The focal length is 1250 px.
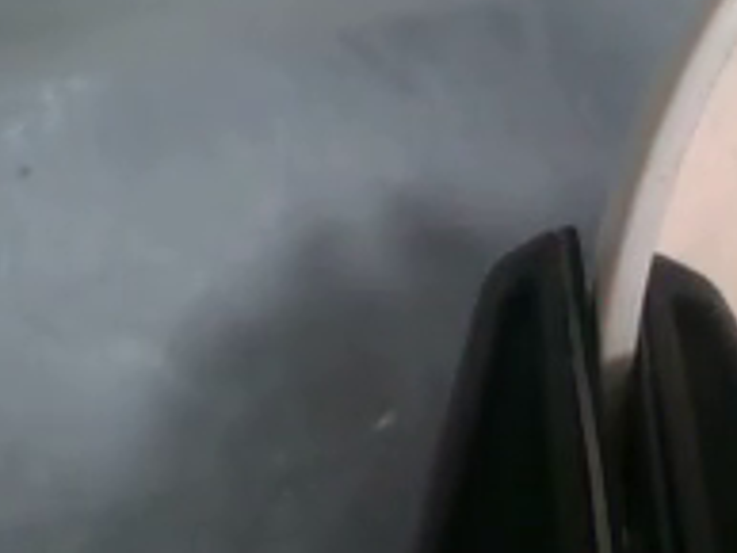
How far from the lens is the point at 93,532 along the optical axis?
72.1 centimetres

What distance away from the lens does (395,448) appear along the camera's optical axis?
750 millimetres

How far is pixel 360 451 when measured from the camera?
0.744 m

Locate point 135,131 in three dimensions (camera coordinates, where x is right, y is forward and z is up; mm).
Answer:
(-131, 743, 82)

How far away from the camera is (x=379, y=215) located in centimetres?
75.7

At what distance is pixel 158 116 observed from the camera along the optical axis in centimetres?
74.6

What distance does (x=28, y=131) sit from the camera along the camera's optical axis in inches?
29.00

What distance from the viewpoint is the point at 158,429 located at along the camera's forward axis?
2.397 feet

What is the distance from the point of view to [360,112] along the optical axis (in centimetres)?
76.1

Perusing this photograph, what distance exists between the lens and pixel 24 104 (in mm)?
739
